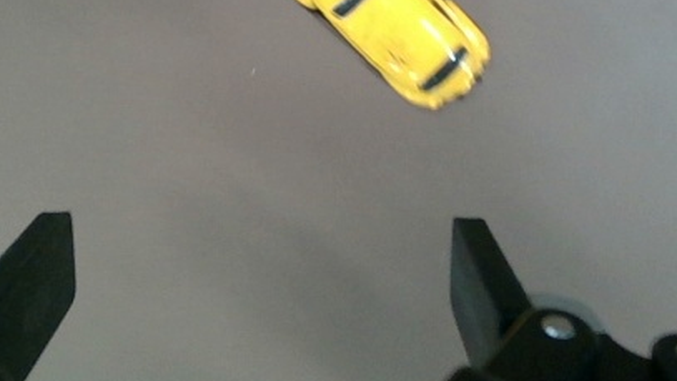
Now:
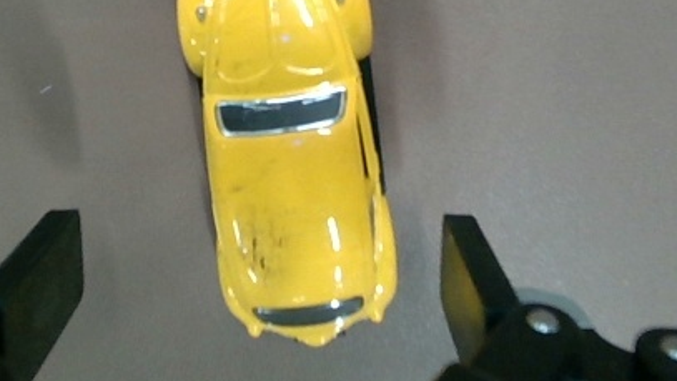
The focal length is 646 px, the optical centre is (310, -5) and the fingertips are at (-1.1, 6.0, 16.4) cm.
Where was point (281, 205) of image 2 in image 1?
[389, 27]
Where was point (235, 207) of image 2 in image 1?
[373, 45]
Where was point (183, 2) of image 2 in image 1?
out of view
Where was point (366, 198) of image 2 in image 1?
[430, 1]
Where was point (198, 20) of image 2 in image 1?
out of view
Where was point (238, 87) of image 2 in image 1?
out of view
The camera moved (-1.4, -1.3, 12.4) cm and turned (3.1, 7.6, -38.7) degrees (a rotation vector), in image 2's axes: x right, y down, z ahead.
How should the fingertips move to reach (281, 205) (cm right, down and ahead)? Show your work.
In image 1: (389, 27)
Lens distortion: small
Corrected for the turn = (389, 27) rotated by (-3.1, -7.6, 38.7) degrees = (261, 74)
Parallax in y = 74 - 205 = -131 px
Pixels from centre = 74 - (-5) = 79 px
Depth = (focal length × move down - pixels from centre × move ahead) / parallax = (646 × (-1.3) - 79 × 12.4) / (-131) = (-839.8 - 979.6) / (-131) = -1819.4 / (-131) = 13.9 cm
Right of the camera = (x - centre x) × depth / focal length = (281 - 310) × 13.9 / 646 = -0.6 cm
Down from the camera = (y - centre y) × depth / focal length = (205 - (-5)) × 13.9 / 646 = 4.5 cm
Offset = (right, down, depth) - fingertips = (-0.6, 4.5, 13.9) - (-1.1, 6.0, 16.4) = (0.5, -1.5, -2.5) cm
Would closing now pinch that exact spot? maybe
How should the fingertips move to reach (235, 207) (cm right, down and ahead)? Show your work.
In image 1: (373, 45)
Lens distortion: small
Corrected for the turn = (373, 45) rotated by (-3.1, -7.6, 38.7) degrees = (237, 78)
Parallax in y = 78 - 207 = -129 px
Pixels from centre = 78 - (-5) = 83 px
Depth = (focal length × move down - pixels from centre × move ahead) / parallax = (646 × (-1.3) - 83 × 12.4) / (-129) = (-839.8 - 1029.2) / (-129) = -1869 / (-129) = 14.5 cm
Right of the camera = (x - centre x) × depth / focal length = (235 - 310) × 14.5 / 646 = -1.7 cm
Down from the camera = (y - centre y) × depth / focal length = (207 - (-5)) × 14.5 / 646 = 4.8 cm
Offset = (right, down, depth) - fingertips = (-1.7, 4.8, 14.5) - (-1.1, 6.0, 16.4) = (-0.6, -1.2, -1.9) cm
Would closing now pinch that exact spot? maybe
